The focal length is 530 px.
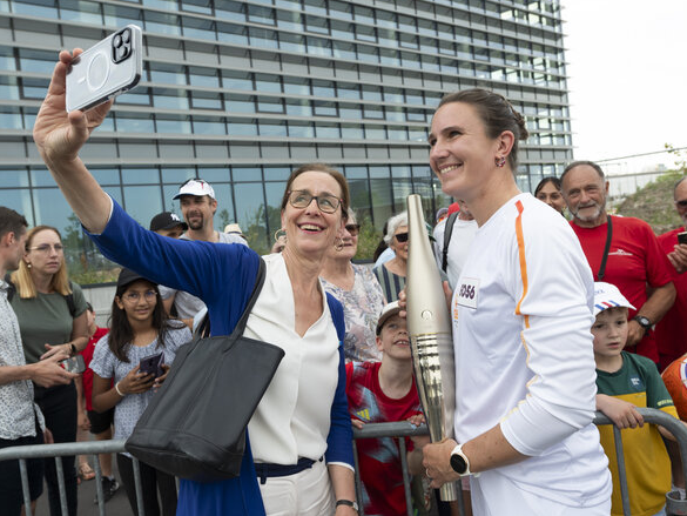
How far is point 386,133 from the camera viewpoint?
127 ft

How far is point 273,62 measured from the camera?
33.9 m

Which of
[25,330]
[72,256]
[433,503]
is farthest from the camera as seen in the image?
[72,256]

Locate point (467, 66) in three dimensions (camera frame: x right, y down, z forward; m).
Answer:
(10.42, -16.04, 44.76)

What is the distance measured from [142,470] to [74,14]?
98.6 ft

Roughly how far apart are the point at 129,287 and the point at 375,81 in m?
37.2

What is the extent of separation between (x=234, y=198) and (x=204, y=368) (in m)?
30.5

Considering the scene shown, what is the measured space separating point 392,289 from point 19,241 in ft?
8.91

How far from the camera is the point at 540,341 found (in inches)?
50.1

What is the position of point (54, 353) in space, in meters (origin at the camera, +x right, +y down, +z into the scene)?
(-1.84, 0.61, 3.38)

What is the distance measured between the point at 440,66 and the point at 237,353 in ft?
147

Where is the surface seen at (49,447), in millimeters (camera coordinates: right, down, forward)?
(-1366, 880, 2466)

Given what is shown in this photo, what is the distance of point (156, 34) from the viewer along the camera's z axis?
1162 inches

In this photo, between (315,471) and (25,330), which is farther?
(25,330)

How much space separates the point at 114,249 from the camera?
4.80 feet

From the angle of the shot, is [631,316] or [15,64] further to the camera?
[15,64]

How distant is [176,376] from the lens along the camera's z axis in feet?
5.31

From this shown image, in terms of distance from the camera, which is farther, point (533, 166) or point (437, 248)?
point (533, 166)

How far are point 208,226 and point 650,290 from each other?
11.7 feet

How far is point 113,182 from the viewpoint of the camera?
27386 millimetres

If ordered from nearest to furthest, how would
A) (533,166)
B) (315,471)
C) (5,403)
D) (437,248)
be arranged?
(315,471) < (437,248) < (5,403) < (533,166)

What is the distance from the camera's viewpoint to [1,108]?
2467cm

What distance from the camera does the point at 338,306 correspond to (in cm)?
210
